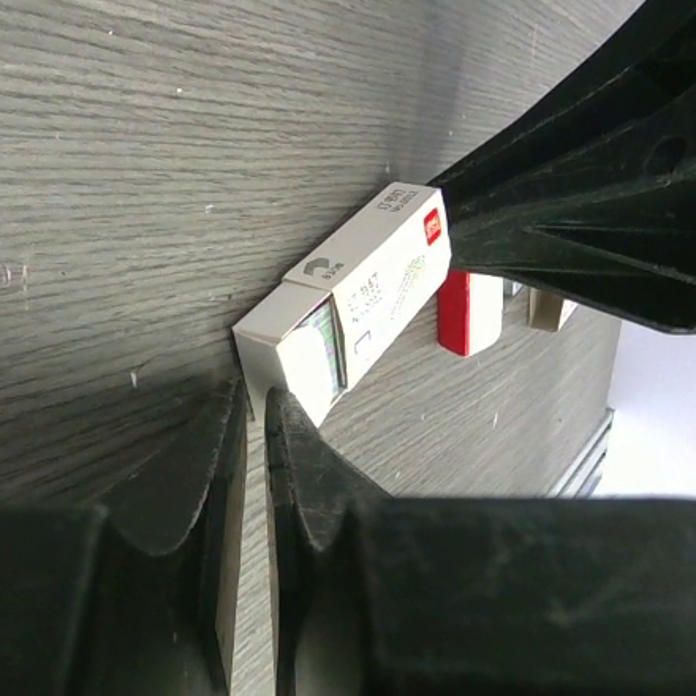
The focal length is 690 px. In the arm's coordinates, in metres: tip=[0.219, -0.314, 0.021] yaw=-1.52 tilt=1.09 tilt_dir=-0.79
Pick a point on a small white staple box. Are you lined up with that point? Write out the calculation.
Small white staple box: pixel (331, 317)
Going straight down, the gripper lands at: (226, 396)
Error right in the picture ≈ 0.019 m
Error up in the picture ≈ 0.017 m
Picture right, in the arm's axes = (cos(yaw), sin(yaw)) = (cos(-1.52), sin(-1.52)) = (0.051, -0.999)
Picture up, in the arm's axes = (-sin(yaw), cos(yaw)) = (0.999, 0.051)
Move = error right × picture right + error up × picture up = 0.019 × (0.051, -0.999) + 0.017 × (0.999, 0.051) = (0.018, -0.018) m
New position = tip + move = (0.219, -0.314) + (0.018, -0.018) = (0.237, -0.332) m
Distance to move = √(0.018² + (-0.018)²) = 0.025 m
Lined up (within 0.02 m)? 0.025 ≥ 0.02, so no
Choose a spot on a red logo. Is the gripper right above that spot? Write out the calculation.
Red logo: pixel (434, 217)
Going straight down, the gripper lands at: (226, 396)
Error right in the picture ≈ 0.061 m
Error up in the picture ≈ 0.037 m
Picture right, in the arm's axes = (cos(yaw), sin(yaw)) = (cos(-1.52), sin(-1.52)) = (0.051, -0.999)
Picture up, in the arm's axes = (-sin(yaw), cos(yaw)) = (0.999, 0.051)
Move = error right × picture right + error up × picture up = 0.061 × (0.051, -0.999) + 0.037 × (0.999, 0.051) = (0.040, -0.059) m
New position = tip + move = (0.219, -0.314) + (0.040, -0.059) = (0.259, -0.373) m
Distance to move = √(0.040² + (-0.059)²) = 0.071 m
Lined up (within 0.02 m)? 0.071 ≥ 0.02, so no
